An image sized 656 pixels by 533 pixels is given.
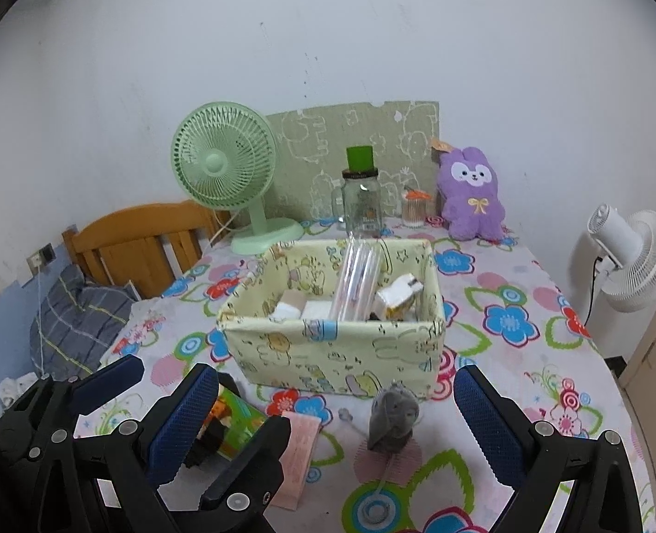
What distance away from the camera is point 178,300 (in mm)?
466

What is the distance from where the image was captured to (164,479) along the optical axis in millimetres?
58

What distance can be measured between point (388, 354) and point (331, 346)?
0.152 ft

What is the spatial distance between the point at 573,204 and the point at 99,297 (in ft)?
5.13

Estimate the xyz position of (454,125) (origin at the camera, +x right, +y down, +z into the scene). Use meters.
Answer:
(0.285, -0.328, 0.551)

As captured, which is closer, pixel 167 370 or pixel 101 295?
pixel 167 370

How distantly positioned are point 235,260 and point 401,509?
0.53m

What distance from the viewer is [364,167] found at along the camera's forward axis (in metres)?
0.52

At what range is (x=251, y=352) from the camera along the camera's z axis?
0.24 meters

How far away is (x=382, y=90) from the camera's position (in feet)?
1.79

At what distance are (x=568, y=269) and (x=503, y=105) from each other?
523 mm

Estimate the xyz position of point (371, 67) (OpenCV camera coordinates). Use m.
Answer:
(0.093, -0.450, 0.522)

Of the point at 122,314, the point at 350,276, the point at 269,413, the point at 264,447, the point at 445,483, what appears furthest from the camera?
the point at 122,314

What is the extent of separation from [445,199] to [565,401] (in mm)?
461

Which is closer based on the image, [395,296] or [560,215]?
[395,296]

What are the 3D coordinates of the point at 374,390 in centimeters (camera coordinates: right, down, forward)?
(4.3, 11.3, 24.2)

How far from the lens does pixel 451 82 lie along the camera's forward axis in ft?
1.64

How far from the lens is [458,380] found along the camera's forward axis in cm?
10.1

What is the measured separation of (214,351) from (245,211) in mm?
494

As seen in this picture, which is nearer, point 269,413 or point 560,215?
point 269,413

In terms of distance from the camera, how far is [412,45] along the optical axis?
47.5 cm

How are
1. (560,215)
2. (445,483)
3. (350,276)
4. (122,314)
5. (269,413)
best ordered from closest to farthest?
(445,483) → (269,413) → (350,276) → (560,215) → (122,314)

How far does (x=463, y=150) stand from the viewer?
1.835ft
